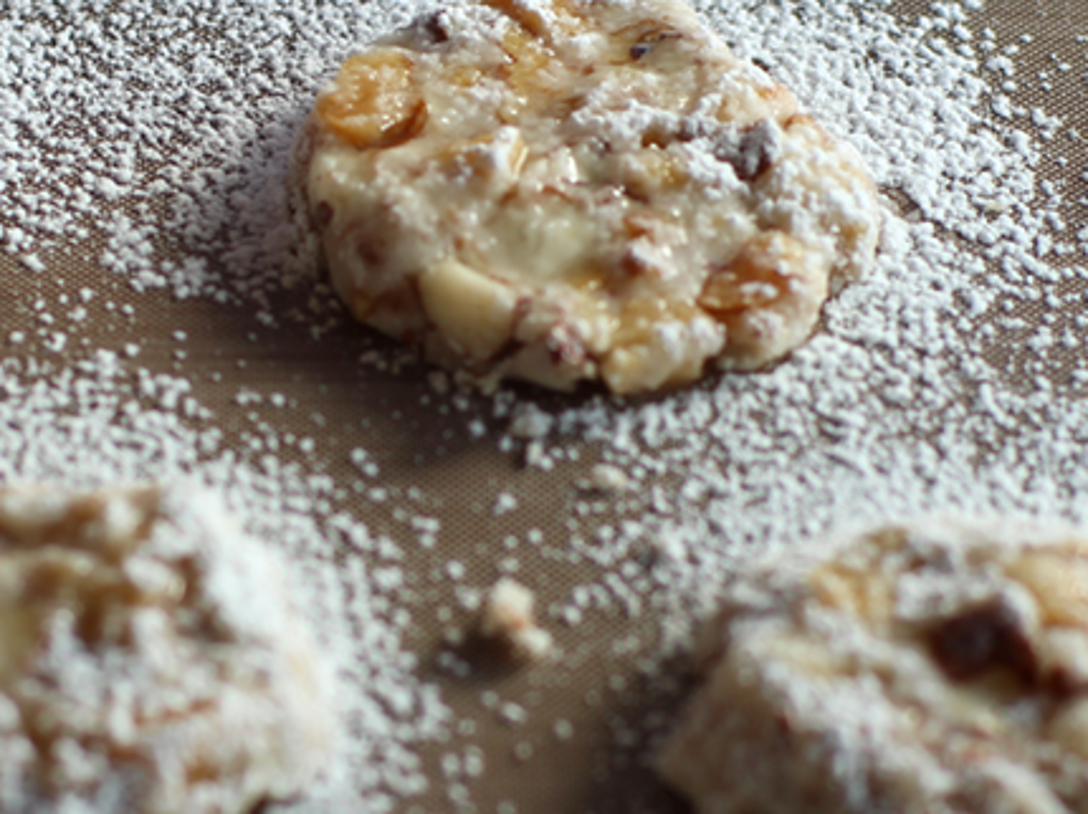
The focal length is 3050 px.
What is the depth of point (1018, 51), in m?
0.340
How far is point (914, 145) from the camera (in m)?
0.325
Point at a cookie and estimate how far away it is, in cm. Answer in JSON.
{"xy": [580, 195], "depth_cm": 29.8}
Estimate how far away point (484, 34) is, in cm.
31.6
